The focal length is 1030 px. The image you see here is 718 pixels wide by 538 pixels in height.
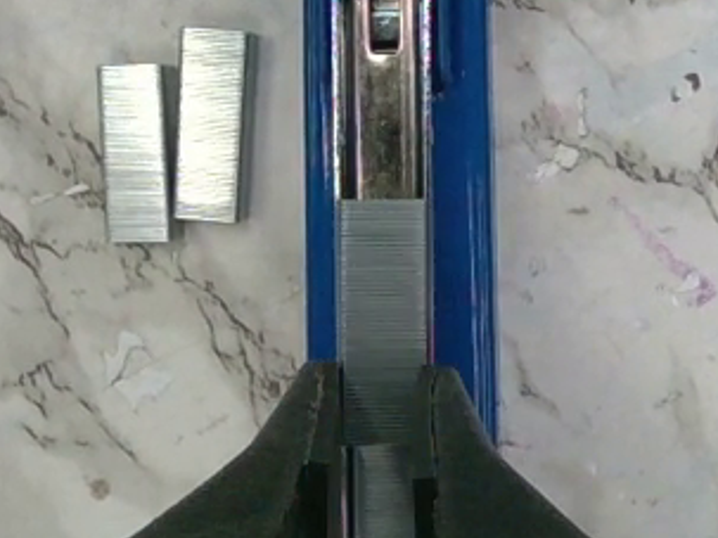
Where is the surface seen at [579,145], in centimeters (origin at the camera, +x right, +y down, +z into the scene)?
(4.1, -2.3, 18.8)

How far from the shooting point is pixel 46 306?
8.14 inches

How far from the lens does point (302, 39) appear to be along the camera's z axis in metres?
0.19

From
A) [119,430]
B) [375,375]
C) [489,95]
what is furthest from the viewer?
[119,430]

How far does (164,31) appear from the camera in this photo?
0.20 metres

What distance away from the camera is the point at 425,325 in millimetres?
156

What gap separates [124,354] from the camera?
20.6 cm

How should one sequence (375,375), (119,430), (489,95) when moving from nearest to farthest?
(375,375)
(489,95)
(119,430)

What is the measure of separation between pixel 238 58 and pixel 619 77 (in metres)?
0.07

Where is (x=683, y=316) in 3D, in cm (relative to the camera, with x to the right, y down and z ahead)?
(6.1, 0.9, 19.0)

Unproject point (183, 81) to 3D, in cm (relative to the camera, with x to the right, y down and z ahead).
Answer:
(-3.2, -3.4, 18.9)

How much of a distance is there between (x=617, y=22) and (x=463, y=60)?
0.03 metres

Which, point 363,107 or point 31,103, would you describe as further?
point 31,103

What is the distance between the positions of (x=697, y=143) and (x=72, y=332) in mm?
126

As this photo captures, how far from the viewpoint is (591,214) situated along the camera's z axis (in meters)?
0.19

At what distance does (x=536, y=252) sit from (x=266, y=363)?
57mm

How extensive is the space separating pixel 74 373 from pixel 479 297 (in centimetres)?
8.2

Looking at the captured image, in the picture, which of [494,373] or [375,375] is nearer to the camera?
[375,375]

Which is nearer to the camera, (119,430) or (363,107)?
(363,107)

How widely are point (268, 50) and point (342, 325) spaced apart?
6.2 cm

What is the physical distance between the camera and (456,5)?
0.17 meters

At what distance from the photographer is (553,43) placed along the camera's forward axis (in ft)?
0.61

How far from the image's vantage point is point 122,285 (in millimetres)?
204
